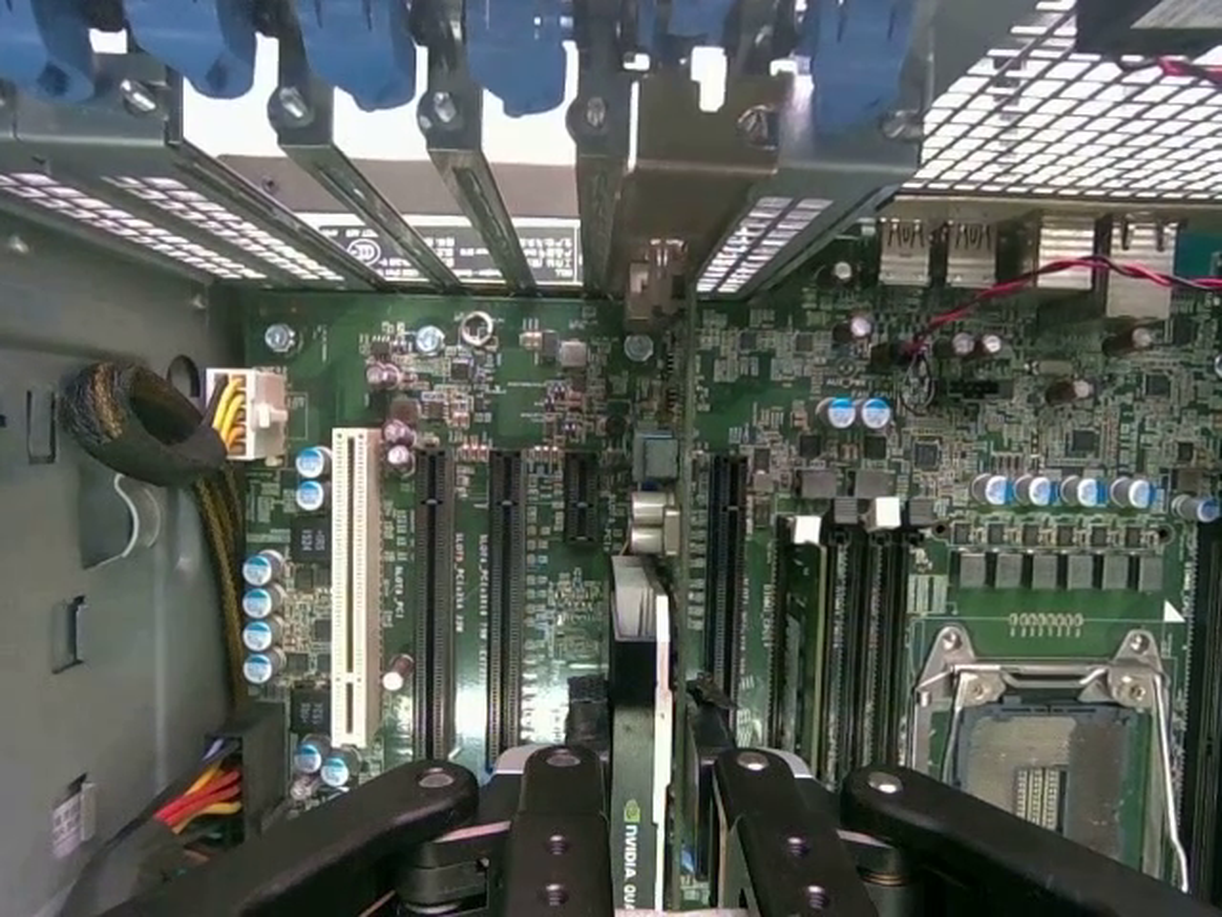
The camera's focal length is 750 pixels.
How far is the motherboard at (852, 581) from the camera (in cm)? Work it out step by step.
Physical size ~ 27.2 cm
Endpoints: (249, 609), (1199, 566)
Apparent size = sqrt((1199 - 249)**2 + (609 - 566)**2) = 951 px
Distance from the camera = focal length * physical size / apparent size = 750 * 27.2 / 951 = 21.5 cm
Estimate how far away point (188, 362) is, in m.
0.193
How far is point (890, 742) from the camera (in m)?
0.216
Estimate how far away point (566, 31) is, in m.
0.096
